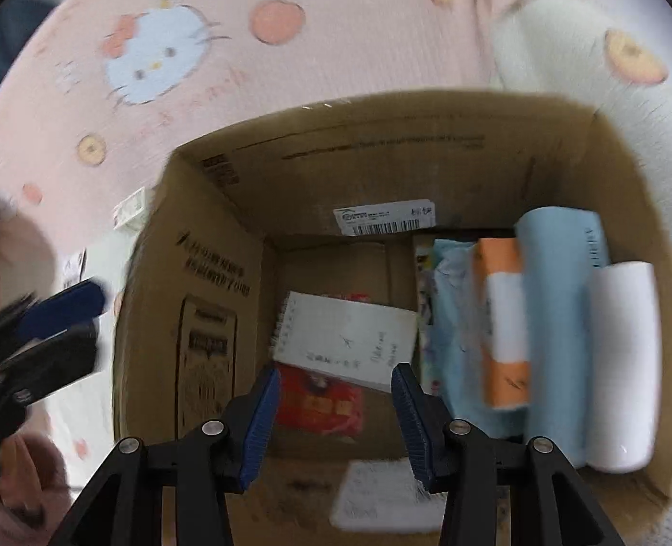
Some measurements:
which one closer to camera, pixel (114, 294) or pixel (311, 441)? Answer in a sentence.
When pixel (114, 294) and pixel (311, 441) are compared by distance to the camera, the closer is pixel (311, 441).
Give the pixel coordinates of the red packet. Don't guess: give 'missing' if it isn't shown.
(318, 406)
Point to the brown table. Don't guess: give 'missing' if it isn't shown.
missing
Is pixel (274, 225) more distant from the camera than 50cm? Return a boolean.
false
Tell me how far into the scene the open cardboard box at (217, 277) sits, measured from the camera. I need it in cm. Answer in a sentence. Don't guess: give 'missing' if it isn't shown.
The open cardboard box at (217, 277) sits 21.2cm from the camera.
